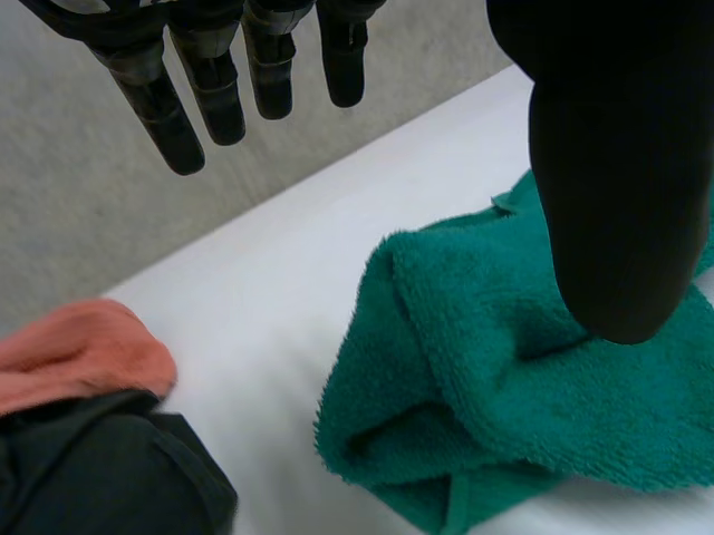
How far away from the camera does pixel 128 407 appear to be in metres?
0.25

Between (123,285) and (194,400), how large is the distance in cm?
34.6

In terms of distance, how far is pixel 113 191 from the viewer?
0.59m

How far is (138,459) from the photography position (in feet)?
0.67

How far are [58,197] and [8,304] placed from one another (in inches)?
6.17

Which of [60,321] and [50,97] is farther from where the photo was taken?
[50,97]

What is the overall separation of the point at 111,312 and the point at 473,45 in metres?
0.80

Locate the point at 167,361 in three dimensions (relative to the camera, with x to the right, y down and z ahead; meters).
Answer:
(-0.157, 0.075, 0.360)

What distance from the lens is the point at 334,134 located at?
28.95 inches

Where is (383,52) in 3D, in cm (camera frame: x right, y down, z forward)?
(4.3, -37.3, 74.4)

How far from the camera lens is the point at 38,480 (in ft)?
0.61

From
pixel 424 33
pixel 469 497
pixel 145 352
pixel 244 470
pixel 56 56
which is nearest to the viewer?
pixel 469 497

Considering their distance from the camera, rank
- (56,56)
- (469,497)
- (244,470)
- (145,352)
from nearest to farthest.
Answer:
(469,497), (244,470), (145,352), (56,56)

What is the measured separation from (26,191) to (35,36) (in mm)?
179

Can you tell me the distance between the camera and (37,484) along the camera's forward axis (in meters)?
0.19

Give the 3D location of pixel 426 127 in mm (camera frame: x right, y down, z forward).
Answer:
(113, -236, 717)

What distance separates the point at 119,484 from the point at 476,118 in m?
0.64

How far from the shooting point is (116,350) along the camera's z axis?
36.3cm

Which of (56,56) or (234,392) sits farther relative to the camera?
(56,56)

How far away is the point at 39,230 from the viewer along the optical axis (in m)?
0.56

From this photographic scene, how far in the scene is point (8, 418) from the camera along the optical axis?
22.6 cm

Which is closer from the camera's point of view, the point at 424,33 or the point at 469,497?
the point at 469,497

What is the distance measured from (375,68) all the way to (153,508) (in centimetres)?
72.5
